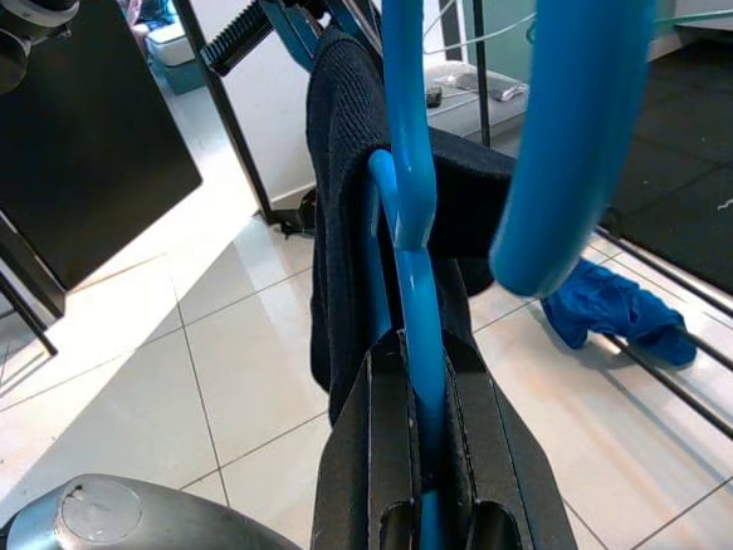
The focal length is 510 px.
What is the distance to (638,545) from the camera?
77.7cm

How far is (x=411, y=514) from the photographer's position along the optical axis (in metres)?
0.063

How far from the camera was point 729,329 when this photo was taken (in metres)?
1.006

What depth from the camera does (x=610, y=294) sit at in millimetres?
1001

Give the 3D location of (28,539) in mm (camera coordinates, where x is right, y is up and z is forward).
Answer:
(-183, -143, 279)

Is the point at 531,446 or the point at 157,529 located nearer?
the point at 531,446

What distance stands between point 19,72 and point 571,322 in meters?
0.980

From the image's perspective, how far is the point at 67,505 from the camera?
295mm

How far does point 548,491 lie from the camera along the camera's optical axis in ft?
0.224

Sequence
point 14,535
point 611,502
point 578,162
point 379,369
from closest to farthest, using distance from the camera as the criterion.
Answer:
point 578,162 → point 379,369 → point 14,535 → point 611,502

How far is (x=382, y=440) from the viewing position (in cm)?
6.9

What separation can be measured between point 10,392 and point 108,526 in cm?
126.3

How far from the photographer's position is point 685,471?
0.836 m

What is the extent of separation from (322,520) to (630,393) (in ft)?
3.477

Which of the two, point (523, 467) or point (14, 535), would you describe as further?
point (14, 535)

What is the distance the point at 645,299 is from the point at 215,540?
2.954 ft

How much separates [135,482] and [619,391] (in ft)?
3.013

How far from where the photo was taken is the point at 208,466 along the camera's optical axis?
3.331 ft

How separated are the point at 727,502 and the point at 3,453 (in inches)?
55.81

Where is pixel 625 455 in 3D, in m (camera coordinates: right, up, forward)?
(0.457, -0.318, 0.885)

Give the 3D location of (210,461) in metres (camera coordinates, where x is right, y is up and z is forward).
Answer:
(-0.311, -0.372, 1.021)

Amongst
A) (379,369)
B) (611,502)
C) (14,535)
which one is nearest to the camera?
(379,369)
